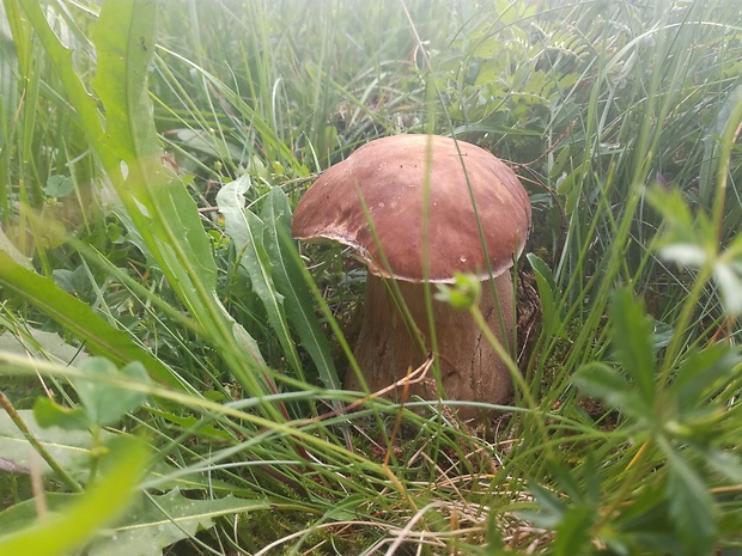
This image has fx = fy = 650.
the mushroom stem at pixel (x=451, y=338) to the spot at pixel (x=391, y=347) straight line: 0.03 meters
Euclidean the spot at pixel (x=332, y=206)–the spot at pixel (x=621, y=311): 0.15 meters
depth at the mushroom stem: 0.29 meters
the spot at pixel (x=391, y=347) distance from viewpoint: 0.29 meters
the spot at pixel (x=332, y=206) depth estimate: 0.26 meters
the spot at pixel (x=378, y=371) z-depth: 0.29 meters
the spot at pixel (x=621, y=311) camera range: 0.13 meters
